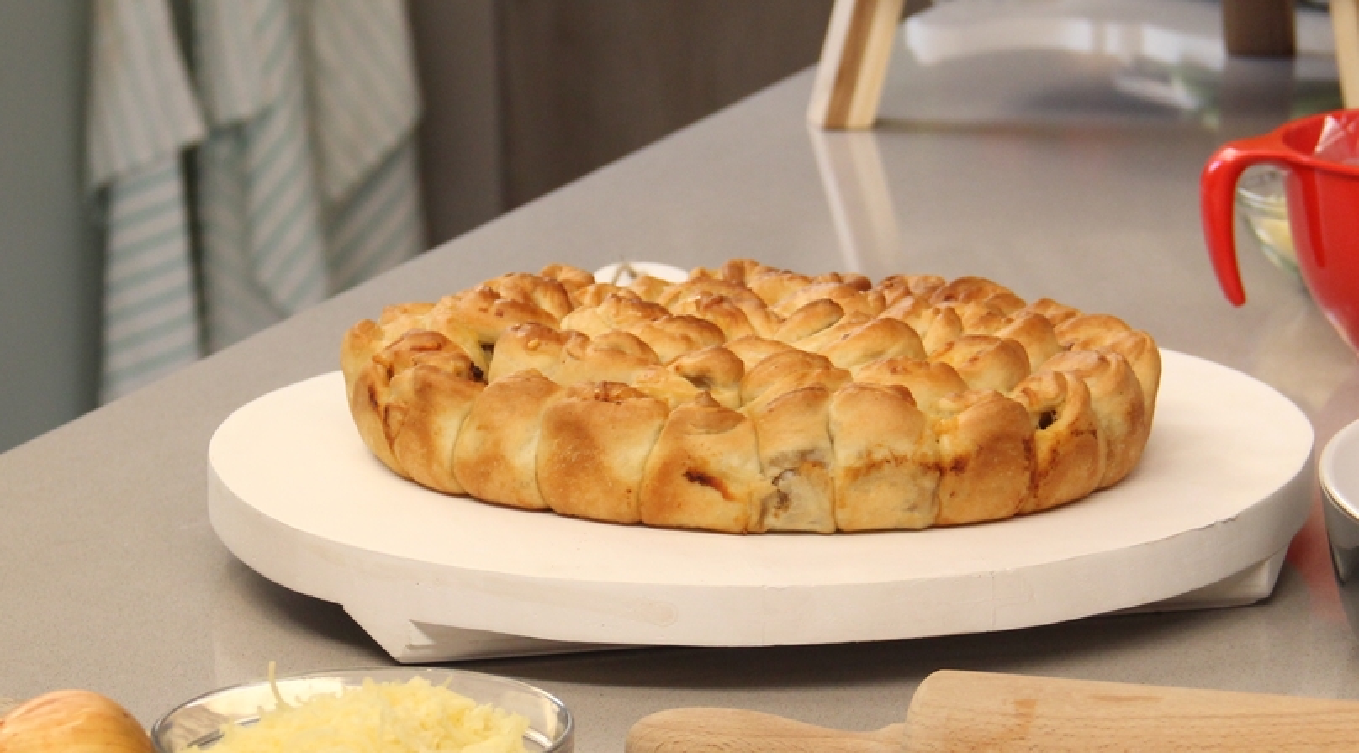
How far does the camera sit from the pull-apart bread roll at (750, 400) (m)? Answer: Roughly 0.857 meters.
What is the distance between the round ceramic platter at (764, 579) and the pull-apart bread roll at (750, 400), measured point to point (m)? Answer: Roughly 0.095 meters.
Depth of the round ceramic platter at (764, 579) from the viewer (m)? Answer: Roughly 0.781 meters.
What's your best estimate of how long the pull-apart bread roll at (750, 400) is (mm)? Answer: Roughly 289 millimeters.
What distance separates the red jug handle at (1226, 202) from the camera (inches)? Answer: Roughly 40.7 inches.
